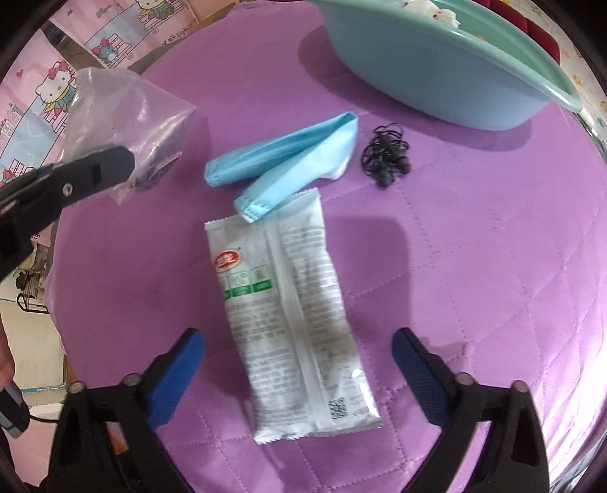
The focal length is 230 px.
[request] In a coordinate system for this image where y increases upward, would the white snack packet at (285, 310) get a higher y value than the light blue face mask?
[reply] No
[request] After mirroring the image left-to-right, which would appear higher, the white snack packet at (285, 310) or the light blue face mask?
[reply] The light blue face mask
